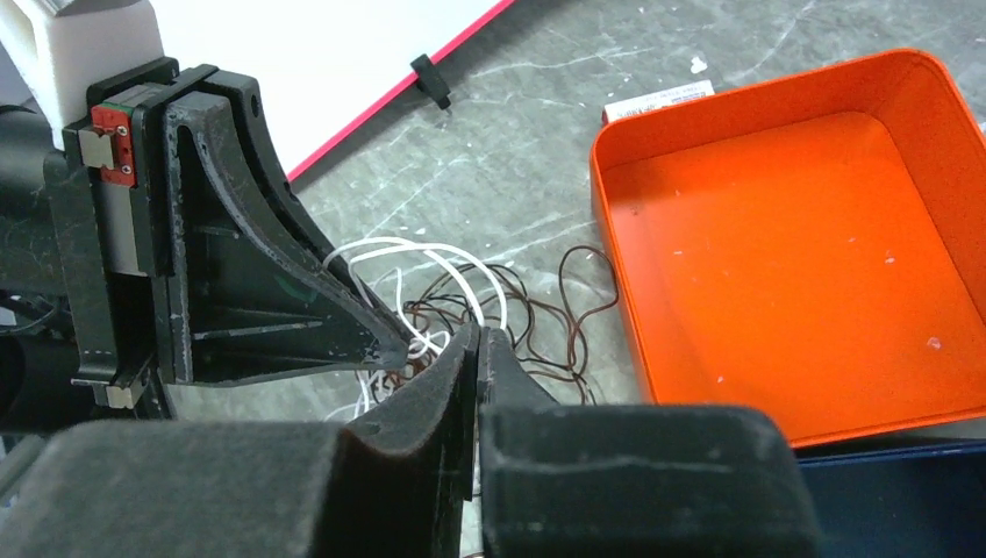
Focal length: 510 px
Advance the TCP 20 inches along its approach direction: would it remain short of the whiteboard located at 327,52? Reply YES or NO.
NO.
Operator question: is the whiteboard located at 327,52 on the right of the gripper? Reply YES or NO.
NO.
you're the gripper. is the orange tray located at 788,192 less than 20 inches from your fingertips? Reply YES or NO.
YES.
